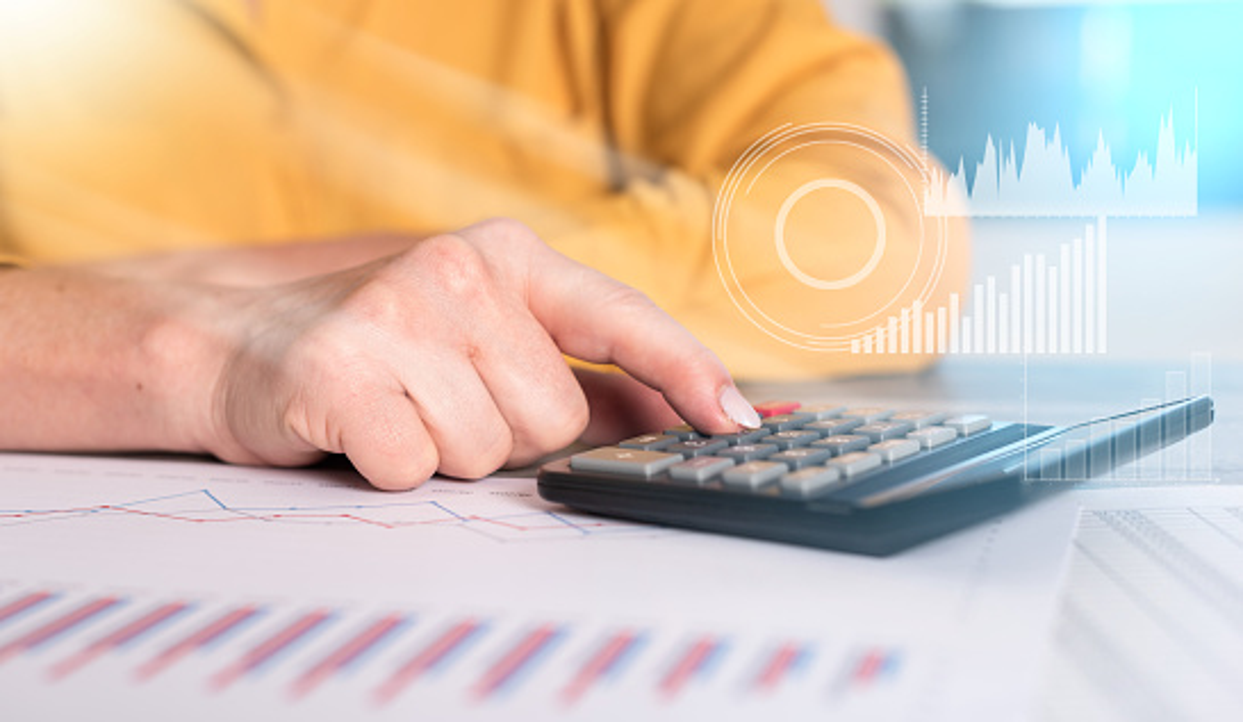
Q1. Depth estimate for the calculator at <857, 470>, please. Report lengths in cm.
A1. Depth: 47.3 centimeters.

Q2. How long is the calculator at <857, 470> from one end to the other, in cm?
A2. 18.0 centimeters end to end.

